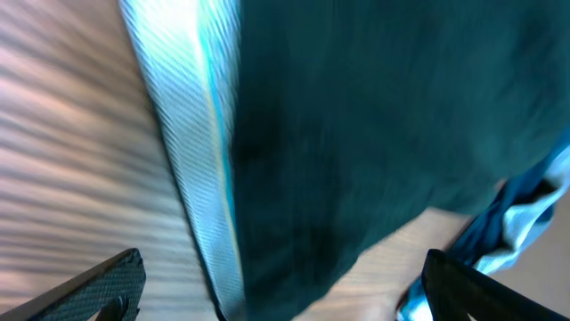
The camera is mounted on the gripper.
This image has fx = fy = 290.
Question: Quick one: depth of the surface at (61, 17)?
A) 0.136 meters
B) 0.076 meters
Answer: B) 0.076 meters

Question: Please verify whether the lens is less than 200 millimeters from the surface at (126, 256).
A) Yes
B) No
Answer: A) Yes

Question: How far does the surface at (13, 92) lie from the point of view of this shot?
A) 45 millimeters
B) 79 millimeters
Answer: B) 79 millimeters

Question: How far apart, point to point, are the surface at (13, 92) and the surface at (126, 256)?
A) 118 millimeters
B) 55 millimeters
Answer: B) 55 millimeters

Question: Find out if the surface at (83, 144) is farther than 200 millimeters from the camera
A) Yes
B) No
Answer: B) No

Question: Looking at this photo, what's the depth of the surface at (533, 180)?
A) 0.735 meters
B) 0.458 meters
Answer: B) 0.458 meters

